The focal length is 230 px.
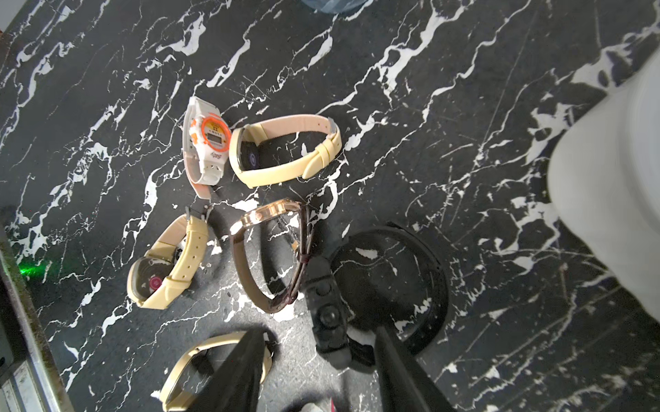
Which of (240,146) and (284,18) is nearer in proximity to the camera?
(240,146)

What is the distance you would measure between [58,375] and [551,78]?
458 mm

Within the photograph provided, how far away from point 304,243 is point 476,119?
5.54 inches

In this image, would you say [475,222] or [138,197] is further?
[138,197]

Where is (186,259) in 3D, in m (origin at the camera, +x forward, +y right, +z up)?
(0.163, -0.096, -0.034)

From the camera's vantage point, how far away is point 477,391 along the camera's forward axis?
140 millimetres

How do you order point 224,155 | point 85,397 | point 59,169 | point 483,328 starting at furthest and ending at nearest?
point 59,169
point 85,397
point 224,155
point 483,328

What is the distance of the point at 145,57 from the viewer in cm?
22.5

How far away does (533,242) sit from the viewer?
140 millimetres

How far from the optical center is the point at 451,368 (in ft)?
0.472

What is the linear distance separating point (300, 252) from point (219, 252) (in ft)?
0.231

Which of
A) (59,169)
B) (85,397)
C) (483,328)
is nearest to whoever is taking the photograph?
(483,328)

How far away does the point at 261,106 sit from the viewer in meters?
0.191

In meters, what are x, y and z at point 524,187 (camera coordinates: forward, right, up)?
(0.143, 0.126, 0.012)

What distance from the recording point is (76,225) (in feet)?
0.743

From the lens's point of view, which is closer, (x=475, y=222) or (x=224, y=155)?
(x=475, y=222)

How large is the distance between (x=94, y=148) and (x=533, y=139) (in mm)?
370

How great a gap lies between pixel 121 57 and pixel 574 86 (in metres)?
0.376

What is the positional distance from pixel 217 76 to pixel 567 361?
30.8 centimetres

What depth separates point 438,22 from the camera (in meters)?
0.164

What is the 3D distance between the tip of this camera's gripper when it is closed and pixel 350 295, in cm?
6.9

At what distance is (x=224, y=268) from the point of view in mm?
186

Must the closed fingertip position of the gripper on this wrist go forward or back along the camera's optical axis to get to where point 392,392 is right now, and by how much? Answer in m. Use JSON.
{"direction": "back", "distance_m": 0.017}

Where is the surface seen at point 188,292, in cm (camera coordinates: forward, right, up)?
(19.1, -11.0, -6.5)

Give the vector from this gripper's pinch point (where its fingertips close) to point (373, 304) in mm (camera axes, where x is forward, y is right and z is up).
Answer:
(62, 34, -11)

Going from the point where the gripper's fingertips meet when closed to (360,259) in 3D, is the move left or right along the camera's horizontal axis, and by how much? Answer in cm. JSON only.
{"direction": "right", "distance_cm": 2.6}

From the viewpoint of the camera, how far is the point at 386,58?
0.171 metres
